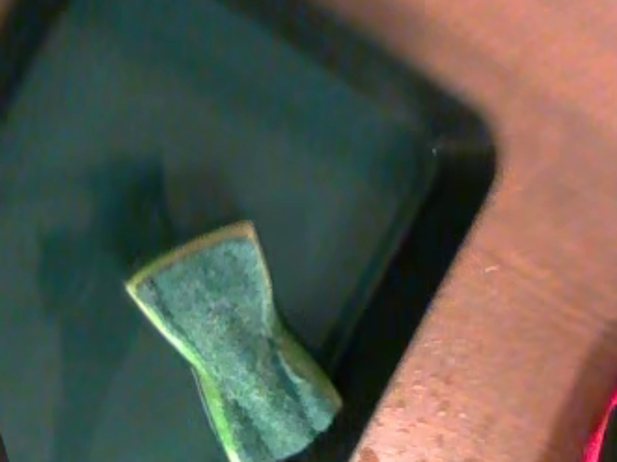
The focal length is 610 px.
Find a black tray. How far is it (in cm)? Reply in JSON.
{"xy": [179, 105], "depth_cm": 24.9}
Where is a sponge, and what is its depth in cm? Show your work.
Location: (200, 291)
Endpoints: (184, 247), (289, 455)
Size in pixels = √((289 - 184)² + (455 - 247)²) = 233 px
Actual size ≈ 9.4 cm
Distance from the camera = focal length · actual size / size in pixels = 610 · 9.4 / 233 = 24.6 cm
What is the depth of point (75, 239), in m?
0.242
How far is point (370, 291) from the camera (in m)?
0.280
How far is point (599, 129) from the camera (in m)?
0.310
